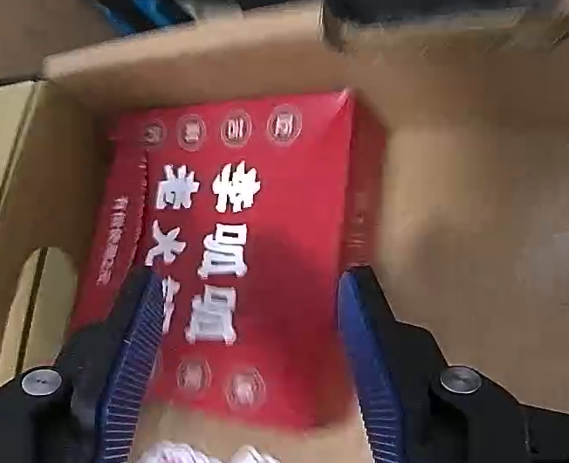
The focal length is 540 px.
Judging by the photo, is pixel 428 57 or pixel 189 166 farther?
pixel 189 166

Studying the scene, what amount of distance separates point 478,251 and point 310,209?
5.8cm

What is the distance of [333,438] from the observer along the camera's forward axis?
0.175 meters

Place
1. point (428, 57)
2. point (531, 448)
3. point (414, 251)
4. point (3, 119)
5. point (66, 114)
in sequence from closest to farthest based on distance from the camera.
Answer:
point (531, 448), point (428, 57), point (414, 251), point (66, 114), point (3, 119)

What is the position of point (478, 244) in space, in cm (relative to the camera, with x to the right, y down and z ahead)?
(6.4, 0.6, 17.0)

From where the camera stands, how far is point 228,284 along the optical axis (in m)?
0.170

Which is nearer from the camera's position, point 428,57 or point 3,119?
point 428,57

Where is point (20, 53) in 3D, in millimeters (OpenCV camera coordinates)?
(-256, -165, 454)

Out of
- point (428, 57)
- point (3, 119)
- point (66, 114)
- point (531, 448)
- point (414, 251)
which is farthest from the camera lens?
point (3, 119)

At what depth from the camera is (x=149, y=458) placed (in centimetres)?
20.2

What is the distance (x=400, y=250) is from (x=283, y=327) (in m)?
0.050

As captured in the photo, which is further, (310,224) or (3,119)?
(3,119)

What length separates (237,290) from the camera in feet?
0.550

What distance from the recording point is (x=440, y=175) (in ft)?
0.589

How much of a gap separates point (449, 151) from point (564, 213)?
46 mm

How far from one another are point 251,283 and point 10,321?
4.02 inches

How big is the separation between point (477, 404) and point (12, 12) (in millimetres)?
518

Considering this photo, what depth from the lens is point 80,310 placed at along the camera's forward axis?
0.197 m

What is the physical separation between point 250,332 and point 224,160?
0.194 feet

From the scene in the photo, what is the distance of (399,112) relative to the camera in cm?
17.6

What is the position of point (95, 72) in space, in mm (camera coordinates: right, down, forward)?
(-70, -58, 184)

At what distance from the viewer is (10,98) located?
0.323m

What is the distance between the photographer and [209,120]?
187 millimetres
